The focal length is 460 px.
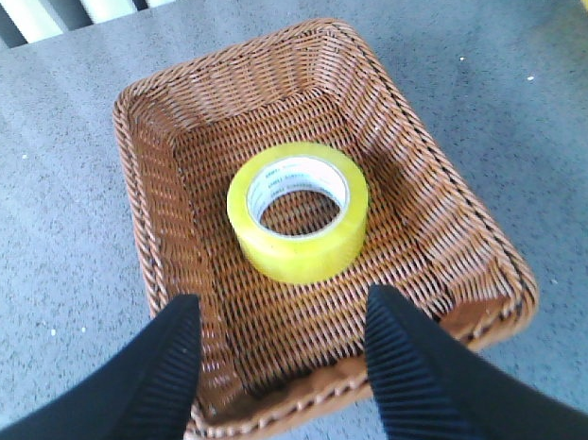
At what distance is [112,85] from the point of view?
54.3 cm

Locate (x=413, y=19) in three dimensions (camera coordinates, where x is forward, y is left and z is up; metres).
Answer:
(0.543, -0.142, 0.238)

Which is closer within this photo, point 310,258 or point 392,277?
point 310,258

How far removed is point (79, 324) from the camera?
1.298 feet

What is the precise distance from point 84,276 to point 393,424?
0.382 metres

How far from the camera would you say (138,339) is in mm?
93

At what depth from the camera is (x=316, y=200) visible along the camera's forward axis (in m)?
0.417

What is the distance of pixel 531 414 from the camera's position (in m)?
0.068

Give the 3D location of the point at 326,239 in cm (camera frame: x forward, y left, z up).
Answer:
(33.8, -2.4, -1.4)

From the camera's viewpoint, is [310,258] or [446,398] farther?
[310,258]

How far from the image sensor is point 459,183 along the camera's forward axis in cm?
34.3

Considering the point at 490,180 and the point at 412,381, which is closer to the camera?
the point at 412,381

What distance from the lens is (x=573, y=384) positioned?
0.328m

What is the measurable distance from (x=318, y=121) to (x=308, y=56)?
70mm

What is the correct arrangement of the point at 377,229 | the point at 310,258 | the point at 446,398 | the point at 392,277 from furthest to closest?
the point at 377,229, the point at 392,277, the point at 310,258, the point at 446,398

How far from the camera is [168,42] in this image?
572 millimetres

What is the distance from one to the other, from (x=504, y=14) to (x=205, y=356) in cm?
49.1

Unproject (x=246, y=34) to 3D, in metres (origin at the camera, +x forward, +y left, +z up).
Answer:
(0.563, 0.059, 0.228)

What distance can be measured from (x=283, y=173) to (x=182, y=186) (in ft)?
0.345

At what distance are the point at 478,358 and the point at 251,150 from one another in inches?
15.25

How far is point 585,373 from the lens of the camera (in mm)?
331

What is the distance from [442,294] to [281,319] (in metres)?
0.125

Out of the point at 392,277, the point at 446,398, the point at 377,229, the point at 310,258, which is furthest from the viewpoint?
the point at 377,229
